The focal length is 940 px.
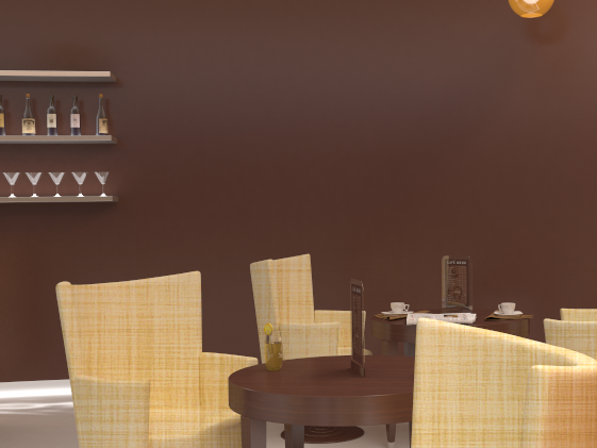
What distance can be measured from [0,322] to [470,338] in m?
5.58

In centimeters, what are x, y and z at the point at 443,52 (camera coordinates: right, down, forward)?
(102, -121, 661)

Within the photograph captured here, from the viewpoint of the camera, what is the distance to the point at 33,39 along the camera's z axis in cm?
694

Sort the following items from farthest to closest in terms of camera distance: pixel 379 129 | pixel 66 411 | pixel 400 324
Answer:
pixel 379 129 > pixel 66 411 > pixel 400 324

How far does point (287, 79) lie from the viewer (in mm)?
6873

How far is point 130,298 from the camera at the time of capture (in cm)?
398

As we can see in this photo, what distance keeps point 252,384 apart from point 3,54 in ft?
14.9

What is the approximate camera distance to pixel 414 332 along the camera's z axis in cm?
481

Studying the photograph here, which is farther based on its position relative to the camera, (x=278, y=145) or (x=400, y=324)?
(x=278, y=145)

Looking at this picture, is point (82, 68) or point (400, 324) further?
point (82, 68)

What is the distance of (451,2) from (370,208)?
1559mm

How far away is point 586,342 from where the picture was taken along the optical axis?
4.80 meters

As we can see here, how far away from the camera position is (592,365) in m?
1.46

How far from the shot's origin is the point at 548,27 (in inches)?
251

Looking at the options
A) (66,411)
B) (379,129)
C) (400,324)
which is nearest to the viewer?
(400,324)

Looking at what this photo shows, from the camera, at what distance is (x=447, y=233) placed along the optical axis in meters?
6.62

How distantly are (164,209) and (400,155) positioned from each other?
5.77 feet

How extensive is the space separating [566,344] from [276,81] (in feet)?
10.0

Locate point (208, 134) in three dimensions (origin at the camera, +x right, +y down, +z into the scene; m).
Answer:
(-0.65, -0.65, 6.95)

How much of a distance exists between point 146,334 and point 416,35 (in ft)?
11.6

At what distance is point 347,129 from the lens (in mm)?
6793

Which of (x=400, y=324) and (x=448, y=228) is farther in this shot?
(x=448, y=228)

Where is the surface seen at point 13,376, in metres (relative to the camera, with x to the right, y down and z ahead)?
(-2.02, 1.09, 6.94)
